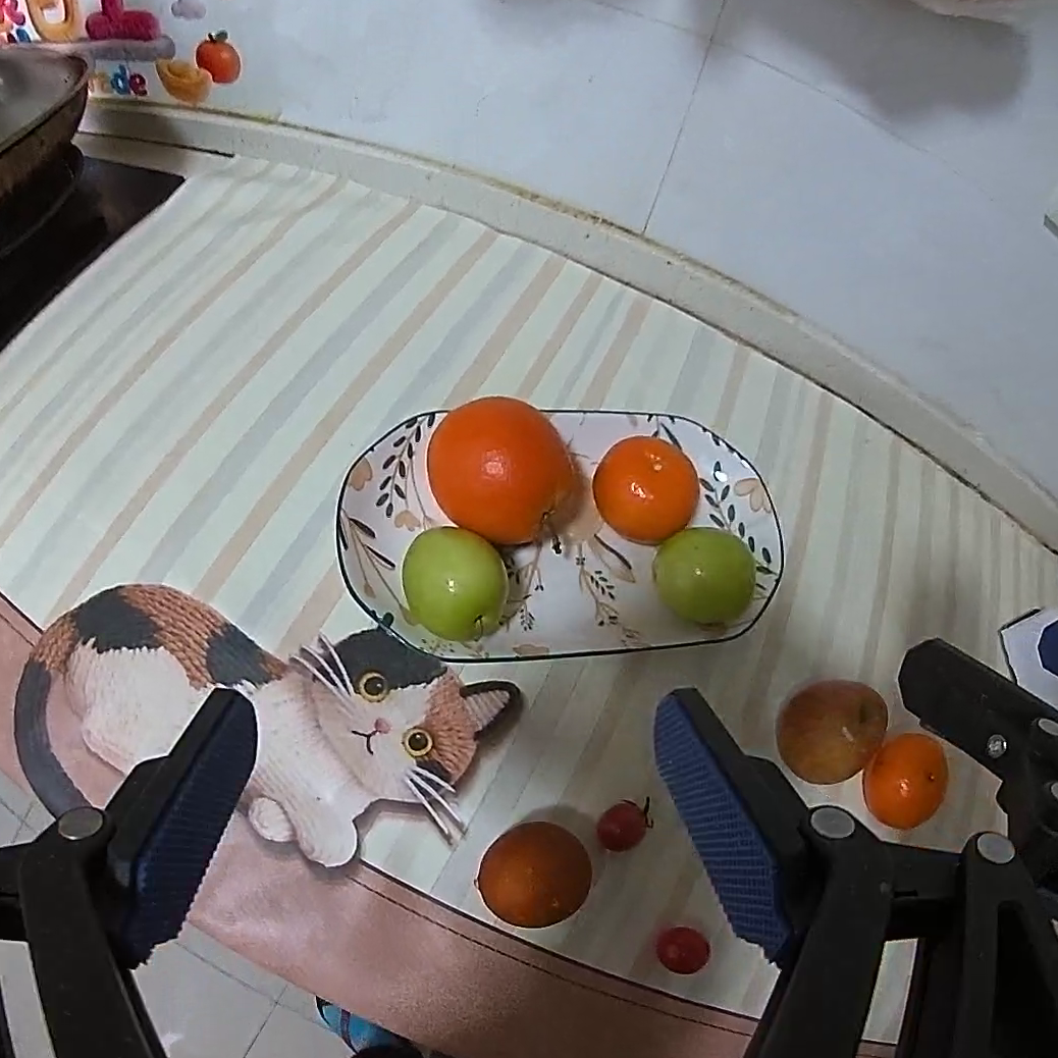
1. If paint floods the photo upward from the bottom, does the smaller orange at x=642, y=480 stay clear of it longer than the brown fruit at x=830, y=728?
yes
2. Suppose the lens faces north horizontally: is the brown fruit at x=830, y=728 more to the east or west of the image centre?
east
3. In image coordinates where y increases downward, which object has the bigger y value: the smaller orange at x=642, y=480 or the brown fruit at x=830, y=728?
the brown fruit
4. Should a gripper that must stay clear of the brown fruit at x=830, y=728 avoid moving right from the smaller orange at x=642, y=480, as seen by the camera?
yes
